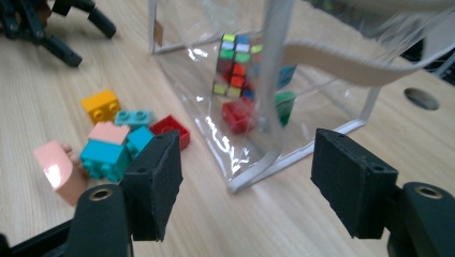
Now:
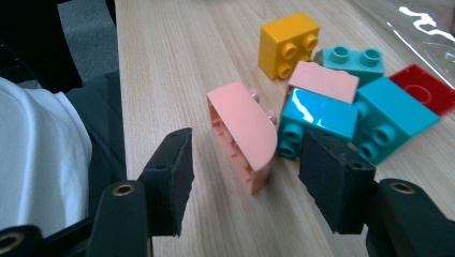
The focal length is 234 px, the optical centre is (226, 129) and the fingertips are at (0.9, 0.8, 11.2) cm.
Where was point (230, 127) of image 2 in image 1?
[45, 171]
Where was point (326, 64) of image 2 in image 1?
[116, 122]
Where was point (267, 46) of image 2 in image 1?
[86, 112]
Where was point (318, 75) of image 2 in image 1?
[106, 130]
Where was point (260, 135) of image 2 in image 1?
[62, 171]
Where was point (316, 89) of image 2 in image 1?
[102, 139]
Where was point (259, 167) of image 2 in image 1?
[57, 188]
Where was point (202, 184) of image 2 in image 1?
[37, 208]
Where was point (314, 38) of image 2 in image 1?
[116, 104]
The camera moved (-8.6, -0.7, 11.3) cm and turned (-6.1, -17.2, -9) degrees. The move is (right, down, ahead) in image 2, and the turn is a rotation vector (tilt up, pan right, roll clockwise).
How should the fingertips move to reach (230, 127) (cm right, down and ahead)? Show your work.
Same point in image 1: (45, 171)
Lens distortion: small
Without the rotation = (45, 171) rotated by (6.1, 17.2, 9) degrees = (137, 122)
Parallax in x = 137 − 230 = -93 px
Pixels from centre = 137 − 226 = -89 px
Depth = (focal length × move right − pixels from centre × move ahead) / parallax = (234 × (-8.6) − (-89) × 11.3) / (-93) = (-2012.4 − (-1005.7)) / (-93) = -1006.7 / (-93) = 10.8 cm
Right of the camera = (x − centre x) × depth / focal length = (230 − 226) × 10.8 / 234 = 0.2 cm
Down from the camera = (y − centre y) × depth / focal length = (127 − 129) × 10.8 / 234 = -0.1 cm
From the fingertips = (right, down, depth) − fingertips = (0.2, -0.1, 10.8) − (0.9, 0.8, 11.2) = (-0.7, -0.9, -0.4) cm
Is that point where the fingertips would close? yes
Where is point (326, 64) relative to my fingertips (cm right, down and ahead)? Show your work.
Same point in image 1: (116, 122)
Lens distortion: small
Without the rotation = (116, 122) rotated by (6.1, 17.2, 9) degrees = (196, 88)
Parallax in x = 196 − 326 = -130 px
Pixels from centre = 196 − 226 = -30 px
Depth = (focal length × move right − pixels from centre × move ahead) / parallax = (234 × (-8.6) − (-30) × 11.3) / (-130) = (-2012.4 − (-339)) / (-130) = -1673.4 / (-130) = 12.9 cm
Right of the camera = (x − centre x) × depth / focal length = (326 − 226) × 12.9 / 234 = 5.5 cm
Down from the camera = (y − centre y) × depth / focal length = (64 − 129) × 12.9 / 234 = -3.6 cm
From the fingertips = (right, down, depth) − fingertips = (5.5, -3.6, 12.9) − (0.9, 0.8, 11.2) = (4.6, -4.4, 1.7) cm
Is that point where the fingertips would close? no
